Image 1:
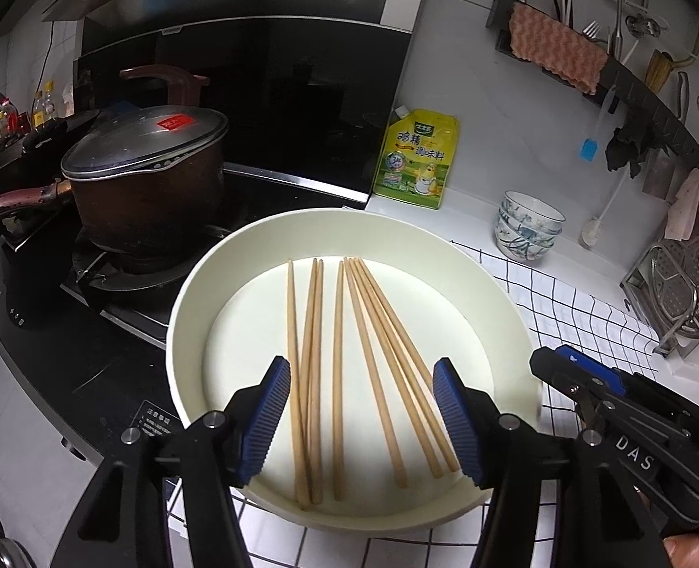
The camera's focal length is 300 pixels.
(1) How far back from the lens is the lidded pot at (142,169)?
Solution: about 185 mm
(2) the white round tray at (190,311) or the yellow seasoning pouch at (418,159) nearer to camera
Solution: the white round tray
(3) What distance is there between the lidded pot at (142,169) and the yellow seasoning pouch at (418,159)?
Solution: about 438 mm
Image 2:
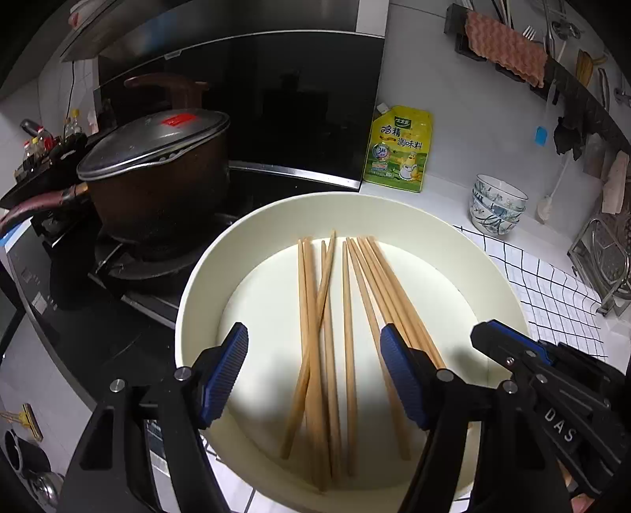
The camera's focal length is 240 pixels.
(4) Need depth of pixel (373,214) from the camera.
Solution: about 270 mm
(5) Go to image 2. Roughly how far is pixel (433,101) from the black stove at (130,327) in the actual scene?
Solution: about 605 mm
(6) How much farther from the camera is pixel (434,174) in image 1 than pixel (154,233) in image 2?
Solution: 293 mm
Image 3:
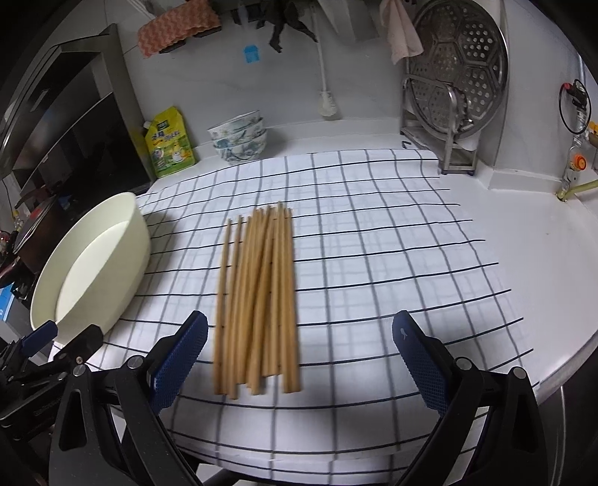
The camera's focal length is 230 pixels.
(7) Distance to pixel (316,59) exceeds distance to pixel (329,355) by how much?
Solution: about 187 mm
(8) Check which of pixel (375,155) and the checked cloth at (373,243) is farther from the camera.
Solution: pixel (375,155)
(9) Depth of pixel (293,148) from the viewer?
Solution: about 480 mm
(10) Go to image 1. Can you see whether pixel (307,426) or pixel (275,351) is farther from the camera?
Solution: pixel (275,351)
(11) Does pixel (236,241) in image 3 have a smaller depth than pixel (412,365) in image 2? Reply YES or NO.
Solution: NO
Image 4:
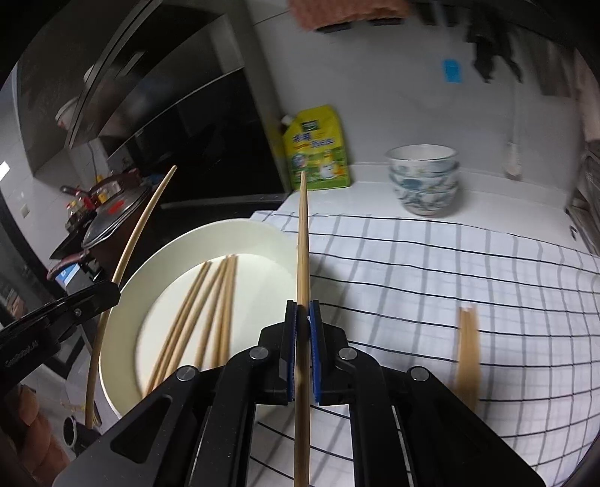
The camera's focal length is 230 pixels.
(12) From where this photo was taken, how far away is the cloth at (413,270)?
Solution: about 269 mm
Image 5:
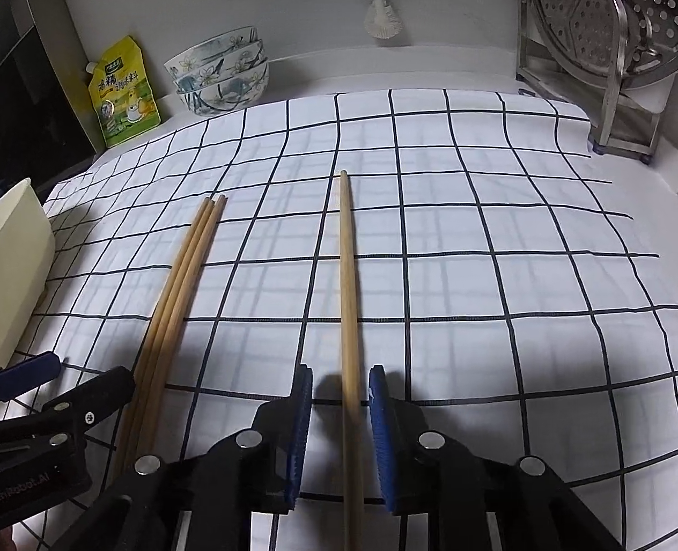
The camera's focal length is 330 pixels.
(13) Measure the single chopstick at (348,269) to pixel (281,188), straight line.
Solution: about 96 mm
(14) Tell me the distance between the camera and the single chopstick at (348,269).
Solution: about 166 mm
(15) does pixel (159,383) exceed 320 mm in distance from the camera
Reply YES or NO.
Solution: NO
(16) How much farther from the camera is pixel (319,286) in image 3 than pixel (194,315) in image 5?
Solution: 68 mm
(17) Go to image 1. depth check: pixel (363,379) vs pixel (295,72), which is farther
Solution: pixel (295,72)
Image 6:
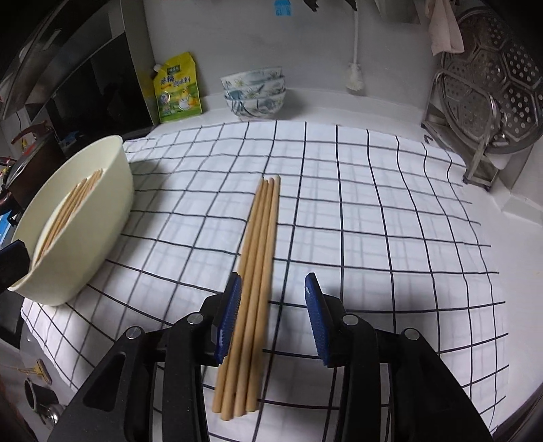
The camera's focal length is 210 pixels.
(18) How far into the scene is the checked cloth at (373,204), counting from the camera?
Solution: about 212 mm
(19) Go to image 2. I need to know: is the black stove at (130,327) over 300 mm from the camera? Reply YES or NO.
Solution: NO
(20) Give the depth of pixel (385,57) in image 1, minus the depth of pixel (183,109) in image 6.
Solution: -71 mm
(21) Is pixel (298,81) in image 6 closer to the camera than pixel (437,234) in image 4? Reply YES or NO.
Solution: NO
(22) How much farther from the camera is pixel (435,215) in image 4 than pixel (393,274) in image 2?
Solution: 79 mm
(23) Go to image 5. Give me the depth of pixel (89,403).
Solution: about 98 mm
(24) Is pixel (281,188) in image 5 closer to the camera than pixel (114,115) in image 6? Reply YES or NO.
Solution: YES
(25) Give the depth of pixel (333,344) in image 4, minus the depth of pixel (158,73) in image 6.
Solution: -265 mm
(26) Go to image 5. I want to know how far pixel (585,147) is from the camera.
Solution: about 213 mm
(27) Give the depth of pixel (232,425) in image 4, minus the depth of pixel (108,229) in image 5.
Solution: -200 mm
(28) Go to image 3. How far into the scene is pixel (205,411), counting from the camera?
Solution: about 154 mm
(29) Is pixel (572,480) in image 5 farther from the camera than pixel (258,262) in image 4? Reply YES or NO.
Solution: NO
